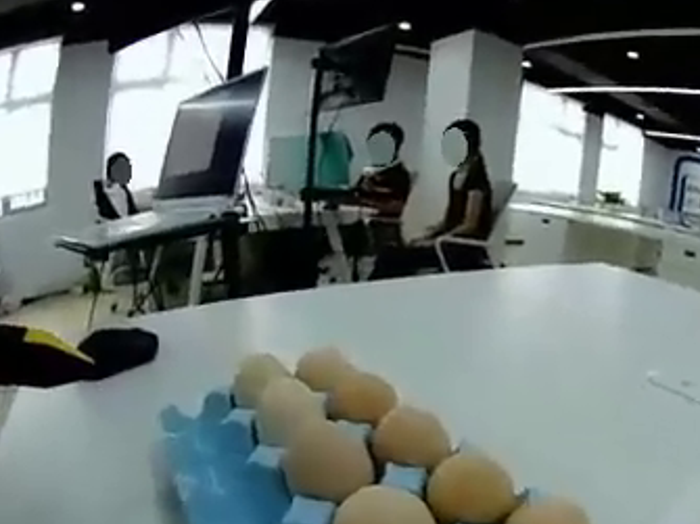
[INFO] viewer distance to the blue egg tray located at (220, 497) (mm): 183
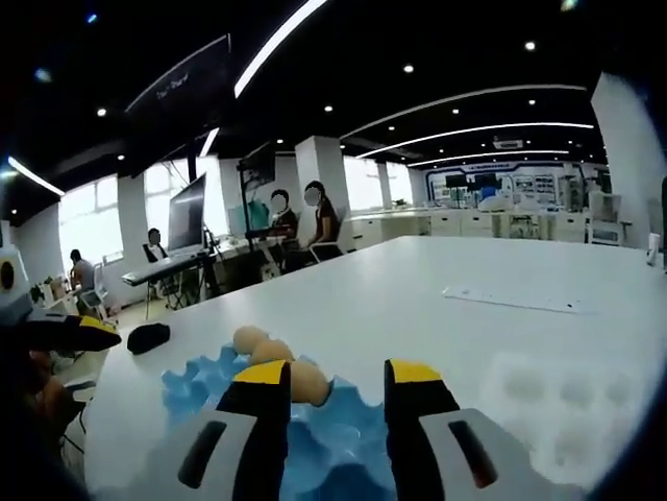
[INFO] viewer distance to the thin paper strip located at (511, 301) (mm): 265
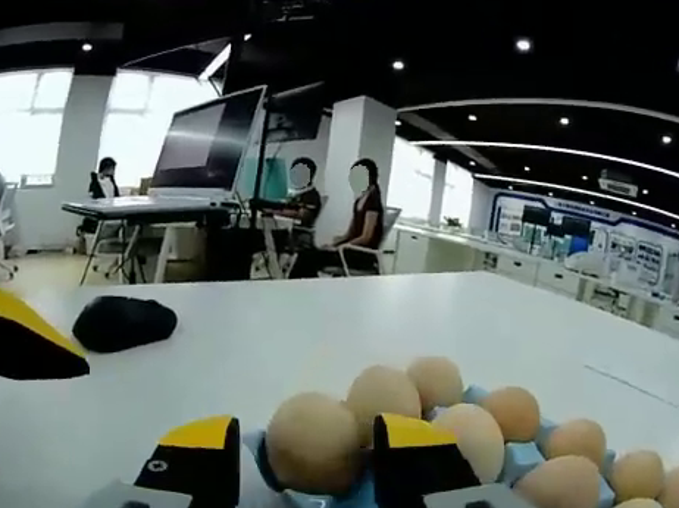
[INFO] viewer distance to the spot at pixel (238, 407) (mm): 178
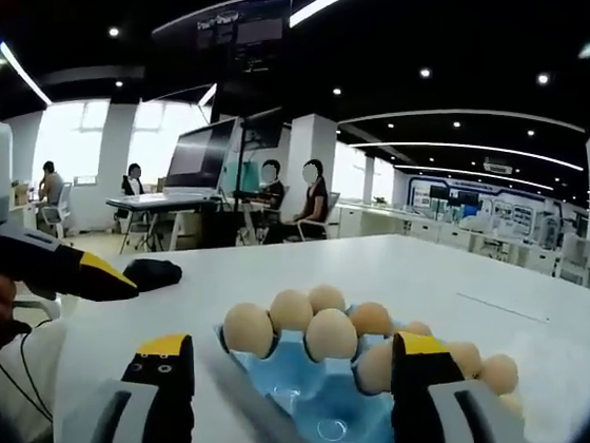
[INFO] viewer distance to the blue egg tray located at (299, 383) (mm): 121
